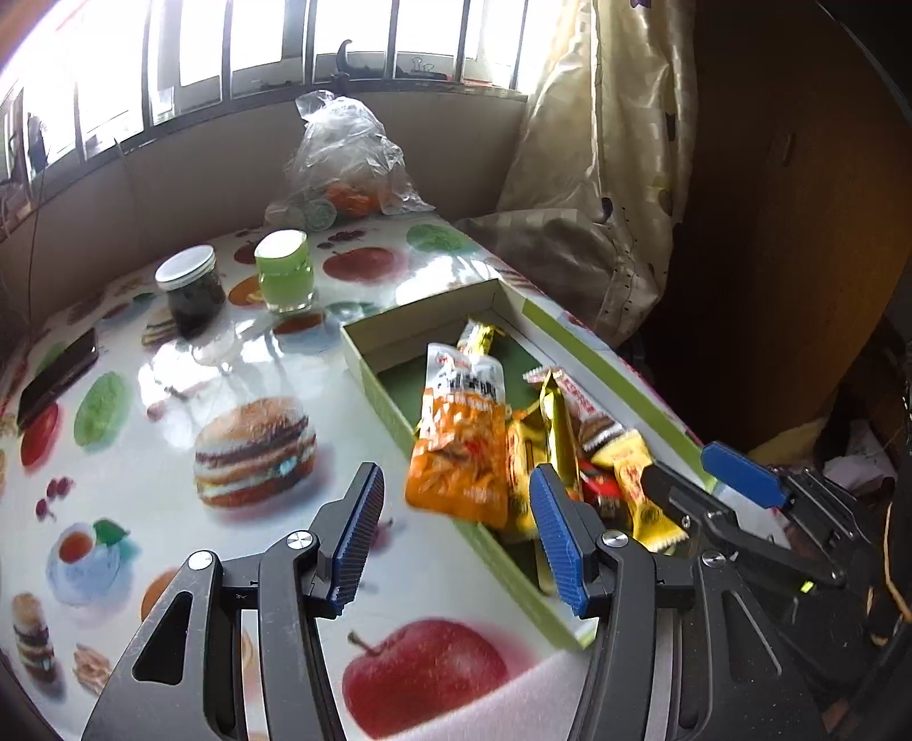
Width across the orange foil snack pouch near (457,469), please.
4.8 cm
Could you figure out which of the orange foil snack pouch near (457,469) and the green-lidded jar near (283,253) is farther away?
the green-lidded jar
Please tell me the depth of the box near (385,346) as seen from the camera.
27.2 cm
